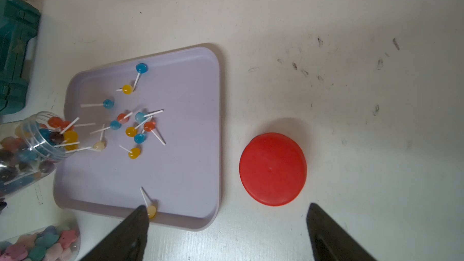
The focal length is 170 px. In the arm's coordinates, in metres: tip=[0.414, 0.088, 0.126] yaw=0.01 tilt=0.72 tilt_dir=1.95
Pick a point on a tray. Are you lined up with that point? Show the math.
Tray: at (186, 159)
Spot straight below the gripper: (250, 188)
Error right in the picture ≈ -0.091 m
Error up in the picture ≈ 0.027 m
Picture right, in the arm's axes = (cos(yaw), sin(yaw)) = (cos(0.01), sin(0.01)) = (1.000, 0.010)
Picture up, in the arm's axes = (-sin(yaw), cos(yaw)) = (-0.010, 1.000)
Move = error right × picture right + error up × picture up = -0.091 × (1.000, 0.010) + 0.027 × (-0.010, 1.000) = (-0.091, 0.026) m
Target = tip + move = (0.414, 0.088) + (-0.091, 0.026) = (0.323, 0.114) m
Distance to move = √((-0.091)² + 0.026²) = 0.095 m
Lined up (within 0.02 m)? 0.095 ≥ 0.02, so no
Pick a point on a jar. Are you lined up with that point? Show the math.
Jar: at (19, 154)
Spot straight below the gripper: (250, 188)
Error right in the picture ≈ -0.280 m
Error up in the picture ≈ 0.032 m
Picture right, in the arm's axes = (cos(yaw), sin(yaw)) = (cos(0.01), sin(0.01)) = (1.000, 0.010)
Picture up, in the arm's axes = (-sin(yaw), cos(yaw)) = (-0.010, 1.000)
Move = error right × picture right + error up × picture up = -0.280 × (1.000, 0.010) + 0.032 × (-0.010, 1.000) = (-0.280, 0.029) m
Target = tip + move = (0.414, 0.088) + (-0.280, 0.029) = (0.134, 0.117) m
Distance to move = √((-0.280)² + 0.029²) = 0.281 m
Lined up (within 0.02 m)? 0.281 ≥ 0.02, so no
